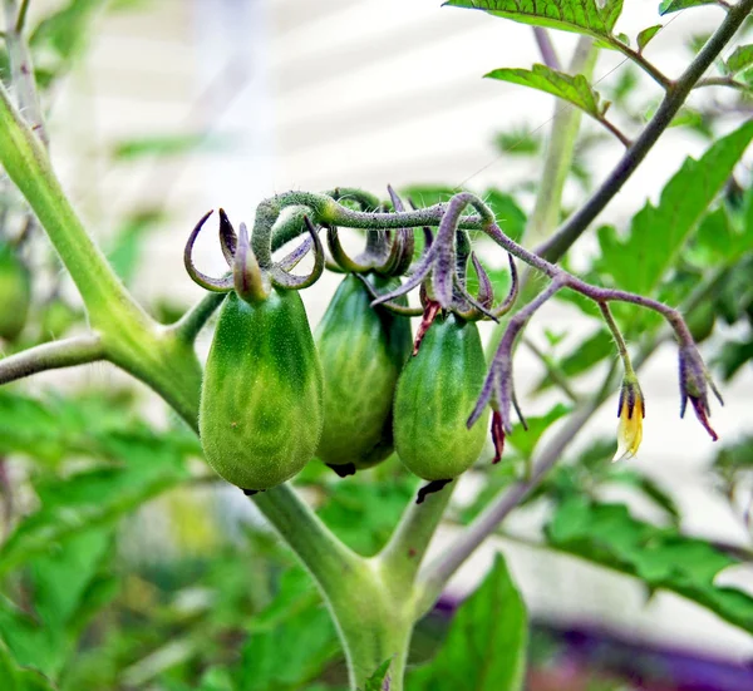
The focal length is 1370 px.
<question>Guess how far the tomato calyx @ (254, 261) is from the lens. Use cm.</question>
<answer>Looks like 26.1cm.</answer>
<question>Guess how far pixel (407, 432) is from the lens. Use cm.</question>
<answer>Looks like 28.2cm.</answer>
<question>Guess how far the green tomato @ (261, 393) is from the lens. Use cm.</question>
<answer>Looks like 26.6cm.</answer>
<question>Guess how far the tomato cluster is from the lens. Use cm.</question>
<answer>Looks like 29.3cm.</answer>
